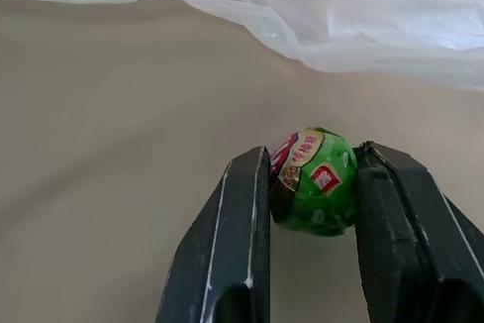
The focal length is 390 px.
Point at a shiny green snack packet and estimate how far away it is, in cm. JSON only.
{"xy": [313, 174], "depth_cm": 8.6}
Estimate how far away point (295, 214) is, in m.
0.088
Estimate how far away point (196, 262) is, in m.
0.061
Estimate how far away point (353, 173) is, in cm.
8.8
